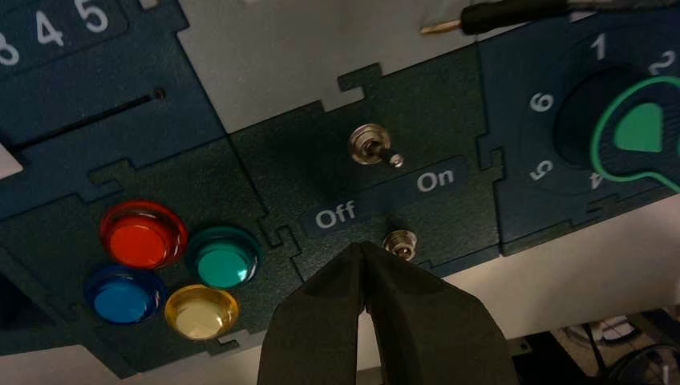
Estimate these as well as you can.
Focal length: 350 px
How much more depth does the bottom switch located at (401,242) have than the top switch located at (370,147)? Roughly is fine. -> By about 2 cm.
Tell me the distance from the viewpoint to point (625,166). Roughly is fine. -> That's 14 cm.
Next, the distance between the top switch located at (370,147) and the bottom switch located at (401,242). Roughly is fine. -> That's roughly 5 cm.
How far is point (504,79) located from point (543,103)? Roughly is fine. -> Estimated: 2 cm.
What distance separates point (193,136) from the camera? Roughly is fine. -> Depth: 13 cm.
